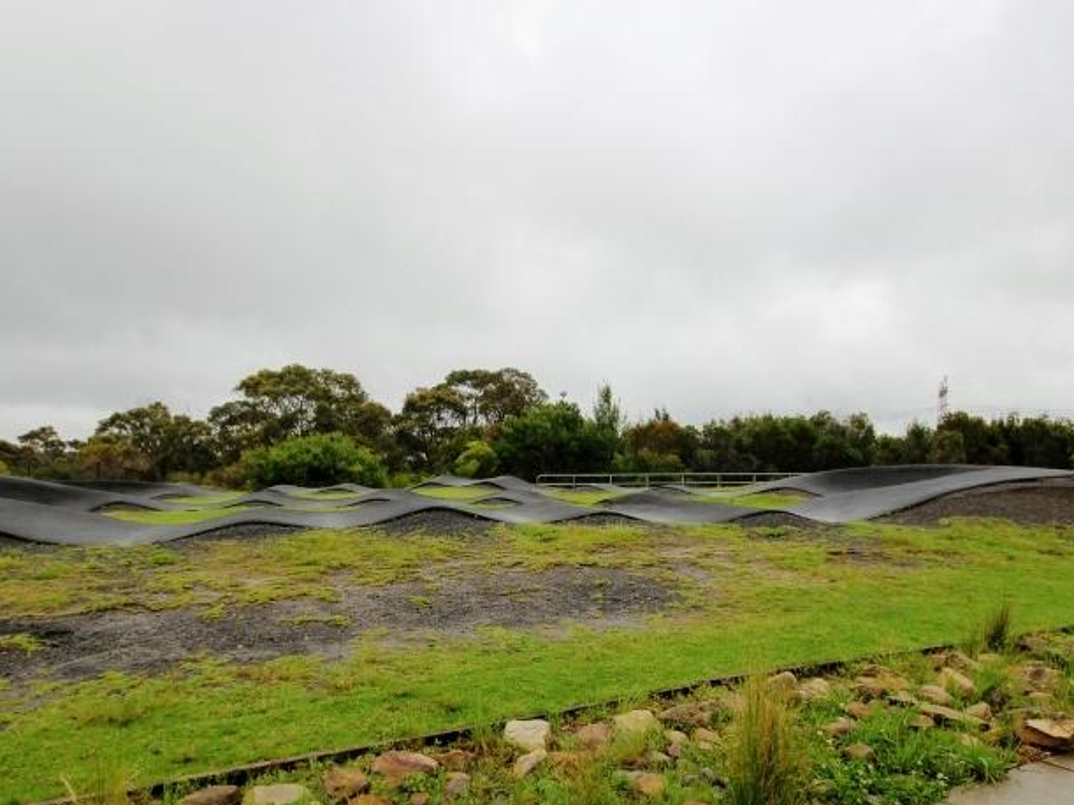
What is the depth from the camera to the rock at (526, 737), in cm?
267.9
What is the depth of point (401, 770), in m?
2.44
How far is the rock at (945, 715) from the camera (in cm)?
280.9
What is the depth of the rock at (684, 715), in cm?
288.3
